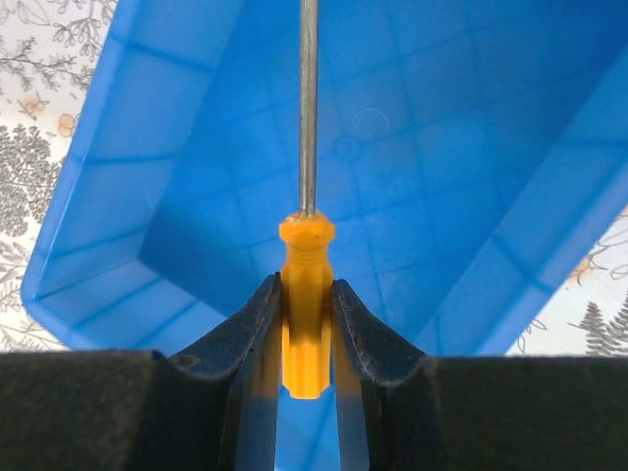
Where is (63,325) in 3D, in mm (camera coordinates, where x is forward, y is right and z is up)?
(207, -126, -45)

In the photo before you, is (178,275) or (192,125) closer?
(192,125)

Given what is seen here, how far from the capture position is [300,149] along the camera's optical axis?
0.13m

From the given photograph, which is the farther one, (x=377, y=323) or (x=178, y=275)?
(x=178, y=275)

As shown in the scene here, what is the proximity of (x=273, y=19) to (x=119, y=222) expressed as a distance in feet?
0.47

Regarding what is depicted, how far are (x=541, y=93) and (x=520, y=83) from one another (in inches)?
0.45

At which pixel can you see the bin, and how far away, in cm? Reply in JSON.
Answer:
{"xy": [437, 183], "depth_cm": 22.5}

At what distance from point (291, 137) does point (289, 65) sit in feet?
0.13

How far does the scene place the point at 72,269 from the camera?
222 millimetres

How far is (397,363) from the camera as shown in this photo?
0.07 metres

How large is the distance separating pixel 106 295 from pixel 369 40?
20.3cm

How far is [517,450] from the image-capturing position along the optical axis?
0.03m

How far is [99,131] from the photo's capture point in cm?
18.2

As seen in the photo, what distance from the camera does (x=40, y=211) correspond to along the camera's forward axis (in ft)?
0.97

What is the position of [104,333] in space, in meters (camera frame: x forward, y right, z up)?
(0.214, -0.109, -0.051)

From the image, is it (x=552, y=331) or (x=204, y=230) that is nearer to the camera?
(x=552, y=331)

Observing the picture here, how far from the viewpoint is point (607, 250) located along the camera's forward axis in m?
0.21

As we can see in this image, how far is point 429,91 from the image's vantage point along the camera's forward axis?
21.6 cm

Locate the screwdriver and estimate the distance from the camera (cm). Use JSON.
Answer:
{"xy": [307, 300], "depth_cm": 13.4}
